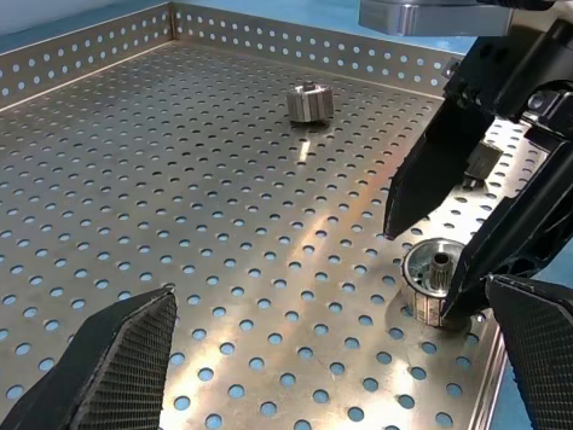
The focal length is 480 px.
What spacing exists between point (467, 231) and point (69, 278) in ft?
0.68

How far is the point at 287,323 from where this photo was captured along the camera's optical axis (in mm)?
209

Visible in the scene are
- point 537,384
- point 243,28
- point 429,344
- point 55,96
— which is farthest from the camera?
point 243,28

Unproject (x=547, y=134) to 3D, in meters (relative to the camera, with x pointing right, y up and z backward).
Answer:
(0.086, 0.027, -0.158)

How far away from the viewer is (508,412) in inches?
6.93

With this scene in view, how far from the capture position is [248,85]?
0.42m

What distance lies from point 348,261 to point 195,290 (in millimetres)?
77

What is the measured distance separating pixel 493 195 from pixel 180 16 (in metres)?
0.37

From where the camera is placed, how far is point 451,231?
0.26 m

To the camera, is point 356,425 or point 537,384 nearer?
point 537,384

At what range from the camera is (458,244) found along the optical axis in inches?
8.57

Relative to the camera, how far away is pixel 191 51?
19.20 inches

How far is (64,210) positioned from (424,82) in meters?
0.29

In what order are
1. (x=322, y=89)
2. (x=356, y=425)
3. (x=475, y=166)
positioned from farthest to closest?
(x=322, y=89) > (x=475, y=166) > (x=356, y=425)

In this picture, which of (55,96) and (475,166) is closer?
(475,166)

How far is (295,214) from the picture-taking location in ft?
0.89

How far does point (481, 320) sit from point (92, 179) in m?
0.24

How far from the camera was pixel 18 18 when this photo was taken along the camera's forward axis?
0.53 metres

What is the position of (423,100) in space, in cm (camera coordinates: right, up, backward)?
(11.3, 9.4, -39.5)

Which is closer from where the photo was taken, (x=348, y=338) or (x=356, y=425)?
(x=356, y=425)

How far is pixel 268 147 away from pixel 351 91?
0.384 feet

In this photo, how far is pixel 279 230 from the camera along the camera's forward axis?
260mm

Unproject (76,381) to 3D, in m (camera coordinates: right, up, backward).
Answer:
(-0.030, -0.024, -0.067)
